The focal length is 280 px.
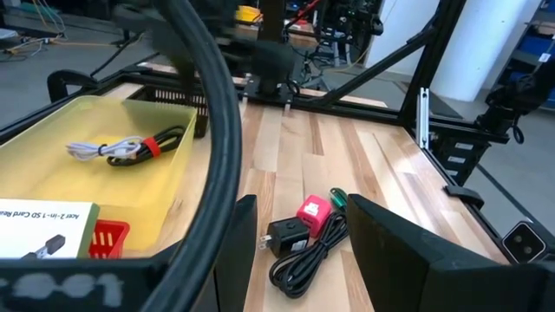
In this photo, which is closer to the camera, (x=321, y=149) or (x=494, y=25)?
(x=321, y=149)

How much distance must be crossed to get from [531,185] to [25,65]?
4.960 metres

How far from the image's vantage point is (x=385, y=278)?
0.076 metres

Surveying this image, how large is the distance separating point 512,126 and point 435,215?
530 mm

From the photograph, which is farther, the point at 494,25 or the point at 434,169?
the point at 494,25

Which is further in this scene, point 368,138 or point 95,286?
point 368,138

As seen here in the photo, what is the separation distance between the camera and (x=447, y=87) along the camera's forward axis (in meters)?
4.029

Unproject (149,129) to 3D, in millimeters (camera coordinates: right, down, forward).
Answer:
(-223, -50, 481)

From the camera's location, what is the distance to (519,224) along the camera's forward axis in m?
0.365

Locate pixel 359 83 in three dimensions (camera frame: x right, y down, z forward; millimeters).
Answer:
(199, -187, 695)

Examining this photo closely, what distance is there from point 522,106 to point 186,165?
79.7 cm

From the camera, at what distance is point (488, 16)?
137.06 inches

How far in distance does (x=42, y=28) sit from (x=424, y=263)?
16.666ft

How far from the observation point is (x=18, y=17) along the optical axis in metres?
3.754

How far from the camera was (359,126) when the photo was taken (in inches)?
27.69

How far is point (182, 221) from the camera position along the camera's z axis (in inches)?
13.47

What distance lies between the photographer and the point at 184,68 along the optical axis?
339 mm
